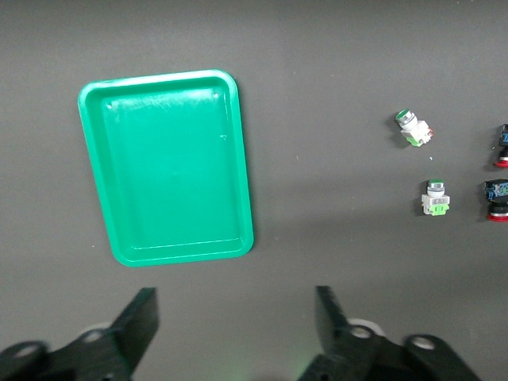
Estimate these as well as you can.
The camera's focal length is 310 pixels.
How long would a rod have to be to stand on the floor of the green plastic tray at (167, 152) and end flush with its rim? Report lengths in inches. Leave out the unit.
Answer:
1.2
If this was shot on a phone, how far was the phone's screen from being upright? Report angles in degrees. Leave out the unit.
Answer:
76
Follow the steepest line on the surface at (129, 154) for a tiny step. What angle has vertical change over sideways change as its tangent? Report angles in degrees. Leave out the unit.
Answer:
1
